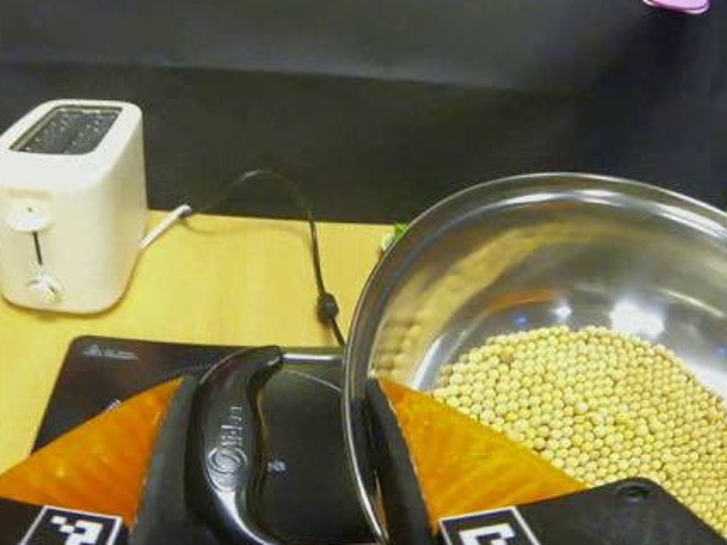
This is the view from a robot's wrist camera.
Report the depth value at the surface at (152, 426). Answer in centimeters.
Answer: 12.1 cm
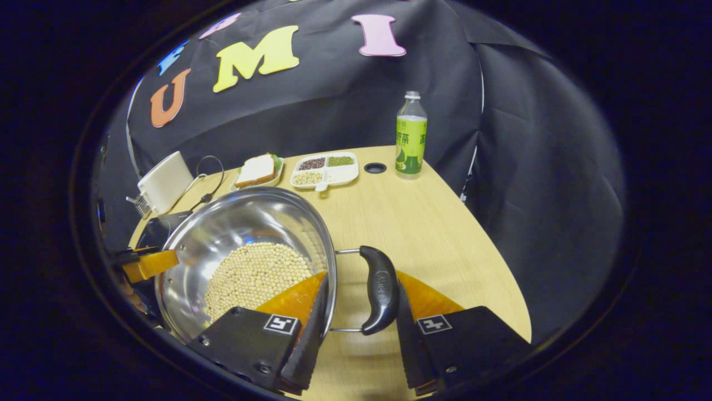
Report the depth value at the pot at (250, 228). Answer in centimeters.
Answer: 23.5 cm
